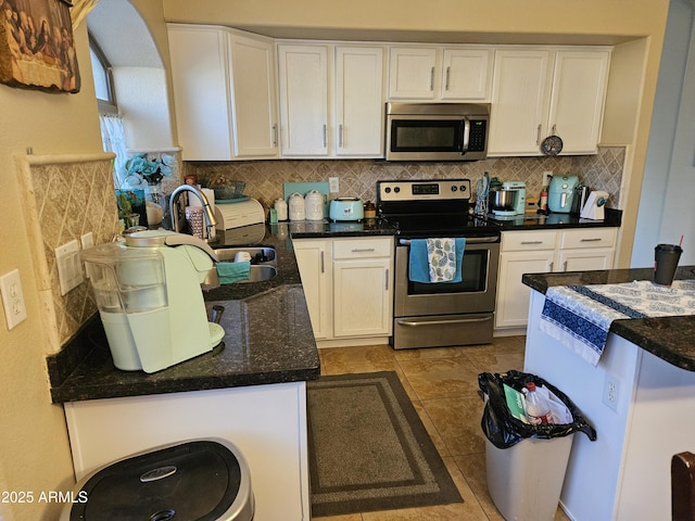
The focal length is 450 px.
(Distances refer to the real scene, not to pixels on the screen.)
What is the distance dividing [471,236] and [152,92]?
90.4 inches

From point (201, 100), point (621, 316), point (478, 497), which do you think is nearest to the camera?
point (621, 316)

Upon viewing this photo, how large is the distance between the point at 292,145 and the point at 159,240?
225 cm

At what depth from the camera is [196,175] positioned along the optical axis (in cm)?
339

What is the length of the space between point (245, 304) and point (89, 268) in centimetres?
64

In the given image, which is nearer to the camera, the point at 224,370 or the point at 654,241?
the point at 224,370

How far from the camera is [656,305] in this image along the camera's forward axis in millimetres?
1613

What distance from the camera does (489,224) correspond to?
11.1 ft

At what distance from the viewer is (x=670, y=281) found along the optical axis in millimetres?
1799

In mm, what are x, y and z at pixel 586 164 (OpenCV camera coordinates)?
(2011, -807, 3795)

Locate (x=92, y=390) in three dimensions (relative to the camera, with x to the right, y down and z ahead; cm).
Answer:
(-65, 33, 116)

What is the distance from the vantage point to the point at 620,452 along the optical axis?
5.09 feet

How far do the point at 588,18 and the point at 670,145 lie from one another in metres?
1.93

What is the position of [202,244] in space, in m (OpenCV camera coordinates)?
(-0.41, -0.04, 1.28)

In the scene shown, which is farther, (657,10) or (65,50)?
(657,10)

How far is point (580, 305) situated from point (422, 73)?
224 centimetres

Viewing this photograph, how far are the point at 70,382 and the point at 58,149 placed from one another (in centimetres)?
61

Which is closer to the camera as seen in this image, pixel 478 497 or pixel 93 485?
pixel 93 485

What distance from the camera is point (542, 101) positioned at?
3.45 metres

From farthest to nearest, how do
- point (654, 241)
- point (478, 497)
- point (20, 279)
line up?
point (654, 241) > point (478, 497) > point (20, 279)

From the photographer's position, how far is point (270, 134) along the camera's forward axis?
324cm

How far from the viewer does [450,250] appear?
10.4 feet

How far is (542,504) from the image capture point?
1777 millimetres
